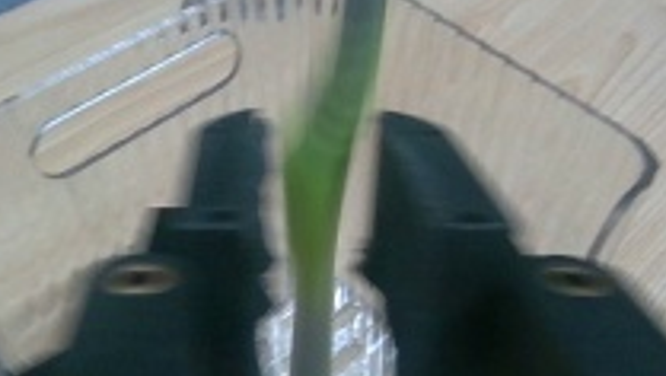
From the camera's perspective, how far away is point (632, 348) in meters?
0.07

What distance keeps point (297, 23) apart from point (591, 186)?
0.08m

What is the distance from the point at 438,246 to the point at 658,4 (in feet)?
1.08

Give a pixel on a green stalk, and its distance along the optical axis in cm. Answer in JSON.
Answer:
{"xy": [326, 151], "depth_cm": 10.4}

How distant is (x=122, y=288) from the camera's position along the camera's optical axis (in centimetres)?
7.0

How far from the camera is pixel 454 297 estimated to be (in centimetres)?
8.1

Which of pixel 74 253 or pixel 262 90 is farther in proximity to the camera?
pixel 262 90

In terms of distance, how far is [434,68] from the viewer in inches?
6.32

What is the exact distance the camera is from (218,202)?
8.4cm

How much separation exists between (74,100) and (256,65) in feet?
0.17

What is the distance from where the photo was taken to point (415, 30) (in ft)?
0.52

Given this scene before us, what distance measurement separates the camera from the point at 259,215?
83 millimetres

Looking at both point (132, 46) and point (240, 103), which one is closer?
point (132, 46)

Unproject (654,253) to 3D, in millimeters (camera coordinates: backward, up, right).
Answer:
(-250, -22, 108)

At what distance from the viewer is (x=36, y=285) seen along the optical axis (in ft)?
0.49

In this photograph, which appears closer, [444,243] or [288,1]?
[444,243]

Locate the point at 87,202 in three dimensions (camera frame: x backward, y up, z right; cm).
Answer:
(-15.0, -0.3, -5.5)
